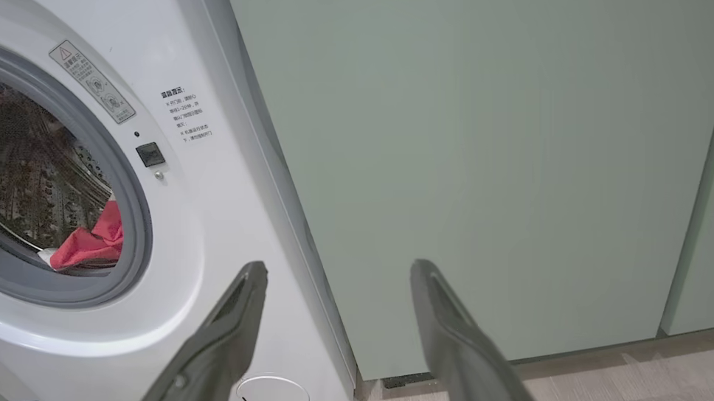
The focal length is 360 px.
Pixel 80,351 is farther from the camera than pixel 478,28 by 173 millimeters.
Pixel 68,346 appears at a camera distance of 505 millimeters.
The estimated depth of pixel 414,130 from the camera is 368 millimeters.
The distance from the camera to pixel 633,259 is 447 millimeters.
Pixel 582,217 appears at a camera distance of 418 millimeters.
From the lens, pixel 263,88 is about 347 millimeters away.
